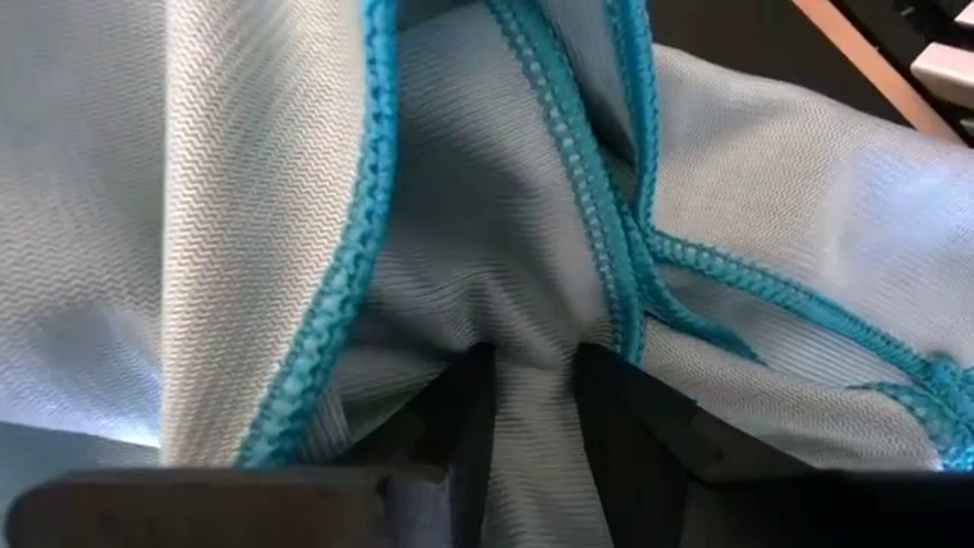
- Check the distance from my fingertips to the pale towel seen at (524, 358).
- 0.2 in
